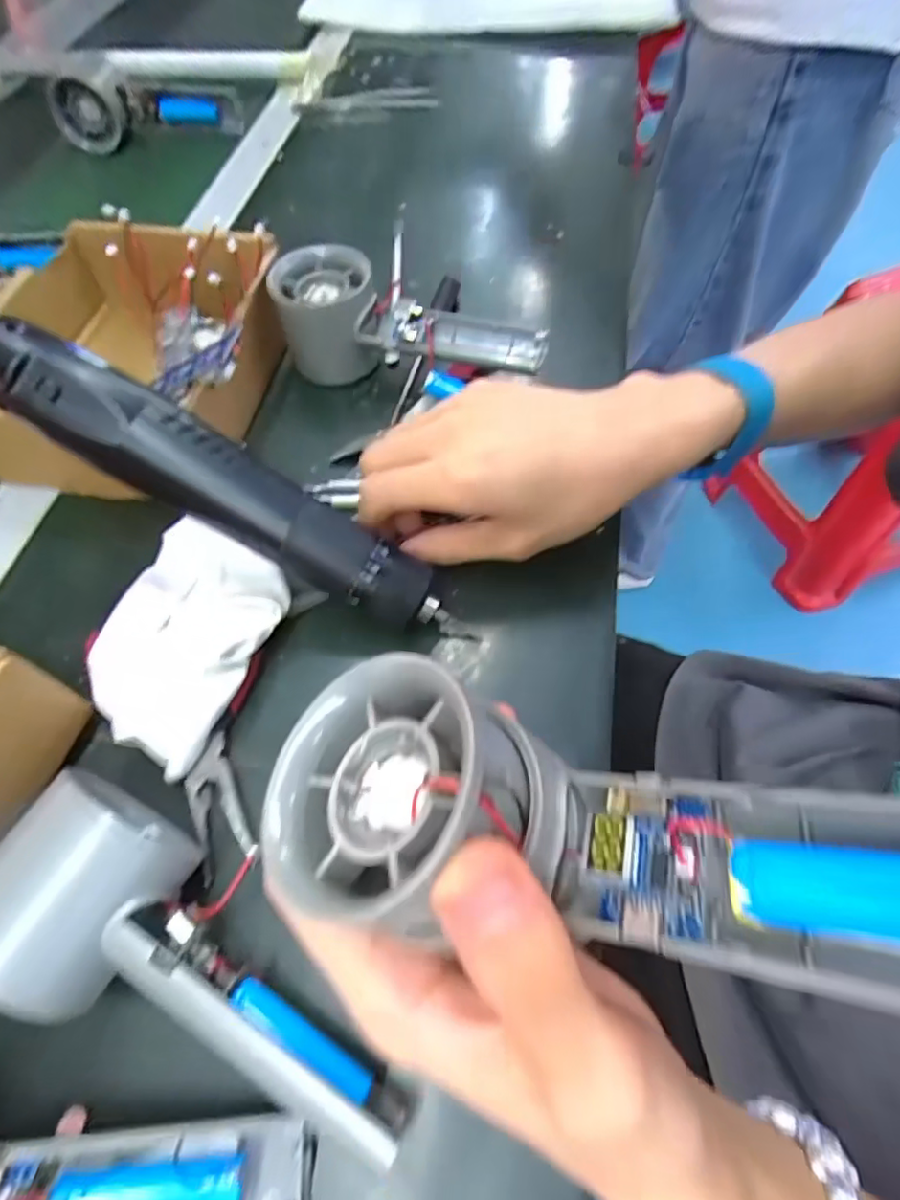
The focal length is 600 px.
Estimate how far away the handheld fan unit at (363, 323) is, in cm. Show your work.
Edge pixels: (288, 348), (546, 334)
Actual span: about 15.1 cm
Span in the image = sqrt((546 - 288)^2 + (348 - 334)^2) = 258 px
Distance = focal length * actual span / span in the image = 600 * 15.1 / 258 = 35.1 cm
